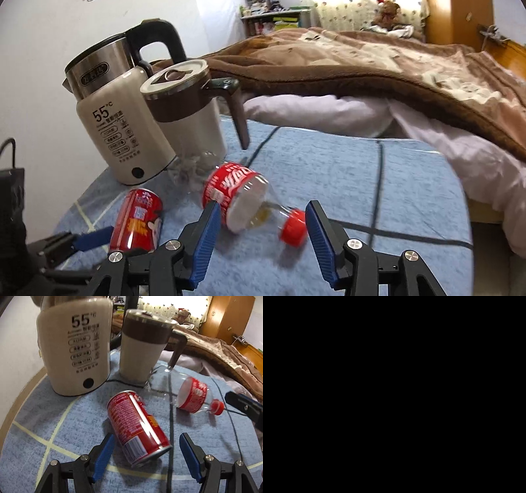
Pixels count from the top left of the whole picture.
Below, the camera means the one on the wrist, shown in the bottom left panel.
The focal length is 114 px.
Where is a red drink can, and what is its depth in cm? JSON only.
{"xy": [137, 427], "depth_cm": 10.8}
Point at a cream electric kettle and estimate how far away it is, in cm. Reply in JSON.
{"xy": [74, 351], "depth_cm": 12.1}
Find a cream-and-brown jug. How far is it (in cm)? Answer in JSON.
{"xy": [142, 349], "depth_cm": 16.5}
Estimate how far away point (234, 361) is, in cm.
98.3
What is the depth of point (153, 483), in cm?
11.2
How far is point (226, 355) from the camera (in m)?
1.118
